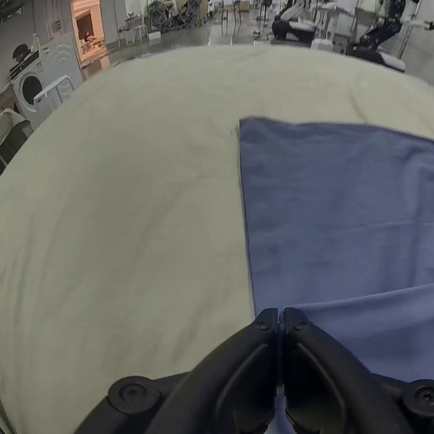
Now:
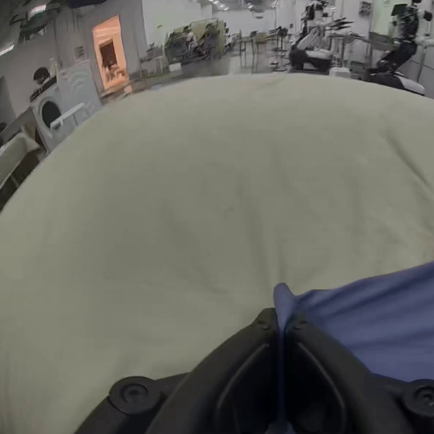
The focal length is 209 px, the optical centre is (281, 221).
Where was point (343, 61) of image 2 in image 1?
[326, 33]
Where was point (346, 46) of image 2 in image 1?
[331, 19]
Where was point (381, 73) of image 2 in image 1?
[363, 47]
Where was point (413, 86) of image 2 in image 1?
[394, 62]
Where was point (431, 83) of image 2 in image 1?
[412, 61]
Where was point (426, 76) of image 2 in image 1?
[409, 54]
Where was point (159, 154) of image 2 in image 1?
[167, 108]
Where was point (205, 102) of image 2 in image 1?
[197, 69]
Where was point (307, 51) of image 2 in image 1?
[291, 22]
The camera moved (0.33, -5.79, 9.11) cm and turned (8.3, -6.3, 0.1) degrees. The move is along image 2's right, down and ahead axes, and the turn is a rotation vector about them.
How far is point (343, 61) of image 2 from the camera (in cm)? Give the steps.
Match in image 1: (326, 33)
Lens distortion: too large to triangulate
Depth by eye ≈ 292.3 cm
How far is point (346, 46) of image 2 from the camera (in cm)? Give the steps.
Match in image 1: (331, 19)
Lens distortion: too large to triangulate
Depth by eye ≈ 268.4 cm
